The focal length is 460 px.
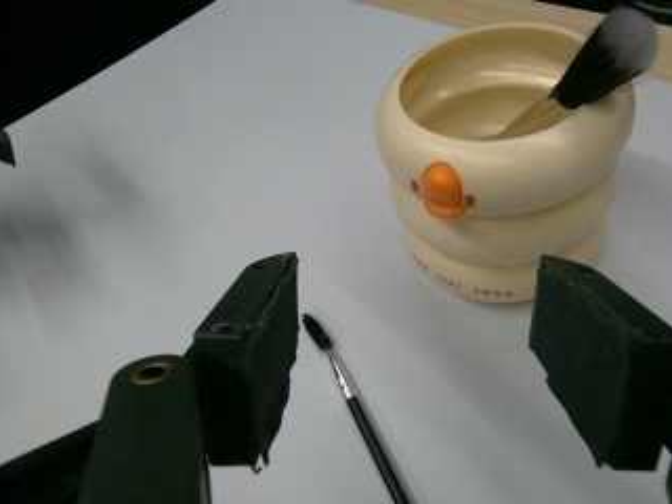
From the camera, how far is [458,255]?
0.644ft

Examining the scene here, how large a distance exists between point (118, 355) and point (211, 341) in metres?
0.243

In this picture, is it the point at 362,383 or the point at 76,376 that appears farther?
the point at 76,376

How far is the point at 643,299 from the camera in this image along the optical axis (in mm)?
203

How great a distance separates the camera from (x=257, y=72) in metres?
0.445

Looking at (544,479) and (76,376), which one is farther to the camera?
(76,376)

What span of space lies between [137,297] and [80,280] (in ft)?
0.194

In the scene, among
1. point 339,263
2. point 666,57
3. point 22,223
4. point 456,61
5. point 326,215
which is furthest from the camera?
point 22,223

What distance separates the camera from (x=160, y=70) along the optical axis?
1.670 feet

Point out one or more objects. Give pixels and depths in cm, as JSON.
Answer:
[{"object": "brush", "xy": [578, 80], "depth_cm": 14.8}]

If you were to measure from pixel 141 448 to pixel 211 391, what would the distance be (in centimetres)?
1.6

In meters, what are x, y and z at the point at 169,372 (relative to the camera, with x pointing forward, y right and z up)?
(0.069, -0.024, -0.018)

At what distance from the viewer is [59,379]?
284 millimetres

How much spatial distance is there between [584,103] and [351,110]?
0.753 ft

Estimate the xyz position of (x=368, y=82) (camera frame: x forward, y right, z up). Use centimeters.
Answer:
(37.9, 2.8, 14.1)

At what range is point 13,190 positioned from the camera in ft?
1.440

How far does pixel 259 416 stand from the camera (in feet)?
0.242

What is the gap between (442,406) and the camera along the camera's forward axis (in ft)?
0.664
